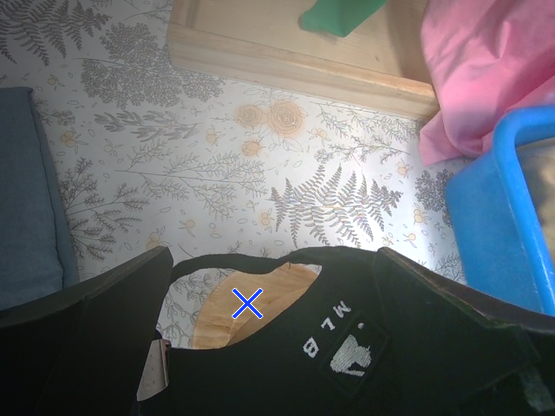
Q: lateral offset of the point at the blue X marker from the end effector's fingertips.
For the point at the blue X marker: 2.6 cm to the left.
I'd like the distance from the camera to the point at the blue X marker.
31.6 cm, roughly.
